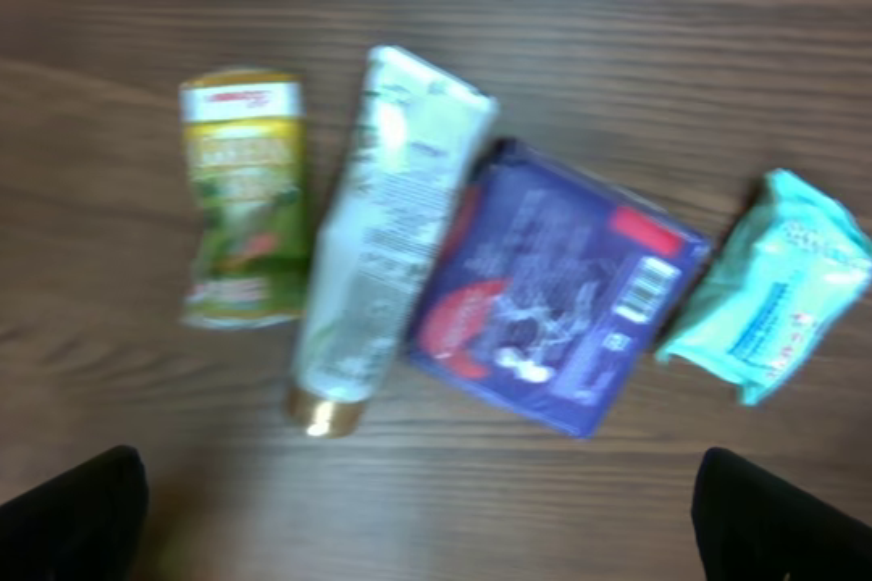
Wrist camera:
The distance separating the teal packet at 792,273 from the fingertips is 29.7 centimetres.
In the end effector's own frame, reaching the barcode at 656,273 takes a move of 12.4 centimetres to the right, 3.6 centimetres down and 17.1 centimetres forward.
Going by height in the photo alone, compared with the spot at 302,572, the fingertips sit higher.
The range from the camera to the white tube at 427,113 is 27.0 centimetres.
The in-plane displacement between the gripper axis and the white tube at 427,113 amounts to 0.8 centimetres to the right and 3.6 centimetres up.
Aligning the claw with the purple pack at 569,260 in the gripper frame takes 7.9 centimetres to the right and 2.9 centimetres down.
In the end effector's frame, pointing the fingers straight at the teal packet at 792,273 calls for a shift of 21.5 centimetres to the right and 4.8 centimetres down.
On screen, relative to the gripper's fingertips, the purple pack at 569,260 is higher.
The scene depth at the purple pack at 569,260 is 26.2 centimetres.
